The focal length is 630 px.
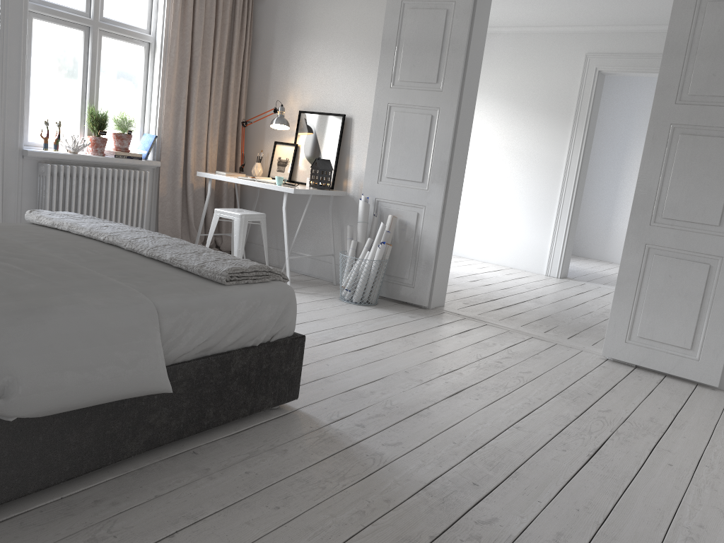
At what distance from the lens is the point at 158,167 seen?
5.22 meters

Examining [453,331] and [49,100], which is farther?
[49,100]

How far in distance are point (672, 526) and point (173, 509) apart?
160 cm

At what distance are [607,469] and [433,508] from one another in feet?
2.81

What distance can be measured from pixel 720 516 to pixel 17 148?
14.7 feet

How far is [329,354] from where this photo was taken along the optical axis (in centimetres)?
339

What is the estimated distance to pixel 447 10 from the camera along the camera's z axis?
4459mm

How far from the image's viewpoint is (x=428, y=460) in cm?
231

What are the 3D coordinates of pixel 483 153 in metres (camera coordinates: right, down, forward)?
(1.50, -1.42, 7.69)

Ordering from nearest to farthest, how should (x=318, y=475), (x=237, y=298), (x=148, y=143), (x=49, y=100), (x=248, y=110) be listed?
(x=318, y=475), (x=237, y=298), (x=49, y=100), (x=148, y=143), (x=248, y=110)

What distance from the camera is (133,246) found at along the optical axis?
8.41ft

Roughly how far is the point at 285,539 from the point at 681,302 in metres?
2.95

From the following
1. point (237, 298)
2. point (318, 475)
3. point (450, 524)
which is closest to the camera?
point (450, 524)

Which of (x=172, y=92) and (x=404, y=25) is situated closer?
(x=404, y=25)

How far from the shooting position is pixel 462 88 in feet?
14.8

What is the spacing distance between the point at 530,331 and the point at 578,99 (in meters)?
3.63

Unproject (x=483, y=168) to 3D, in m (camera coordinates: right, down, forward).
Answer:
(1.49, -1.24, 7.71)

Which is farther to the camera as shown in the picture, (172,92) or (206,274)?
(172,92)

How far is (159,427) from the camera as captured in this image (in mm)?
2053

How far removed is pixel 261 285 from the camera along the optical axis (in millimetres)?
2409

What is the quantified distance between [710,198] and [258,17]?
13.2ft

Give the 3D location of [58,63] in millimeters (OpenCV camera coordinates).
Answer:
(-2195, -1484, 4532)

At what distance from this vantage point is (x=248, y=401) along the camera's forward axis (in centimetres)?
238
